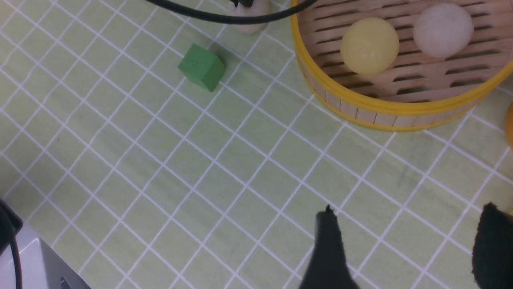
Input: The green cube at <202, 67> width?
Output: about 4.8 centimetres
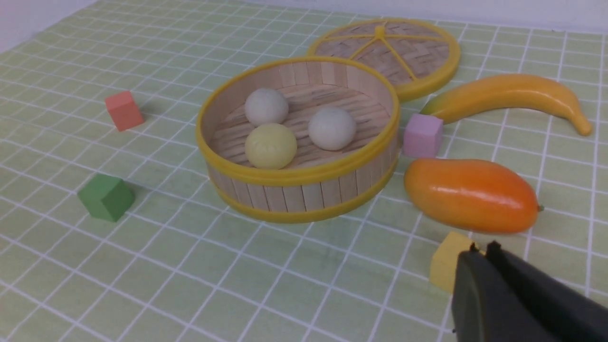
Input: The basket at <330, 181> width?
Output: about 19.8 centimetres
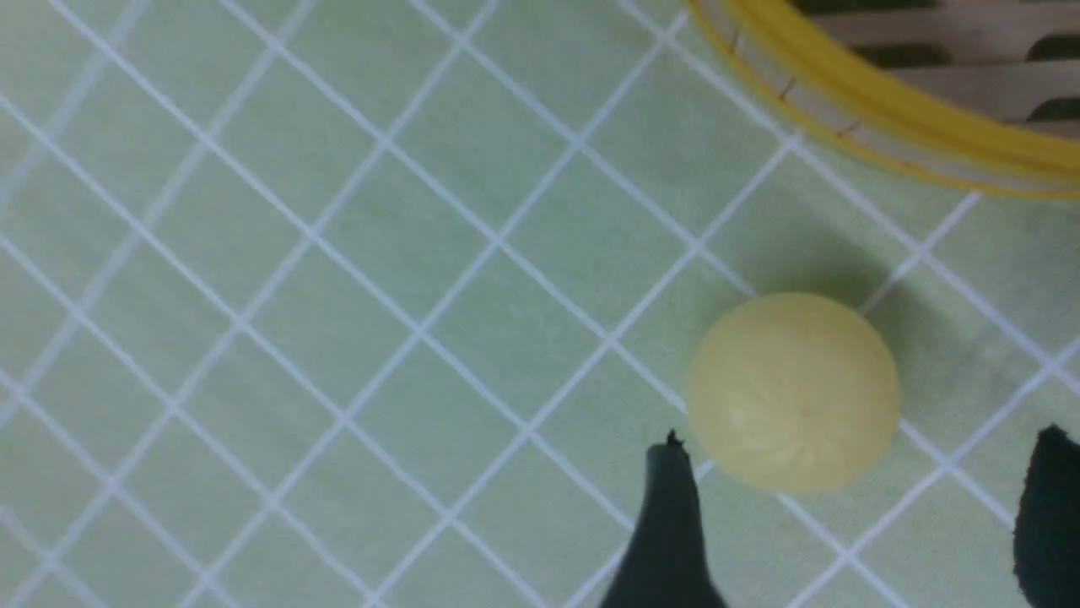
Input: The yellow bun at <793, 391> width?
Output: about 5.2 centimetres
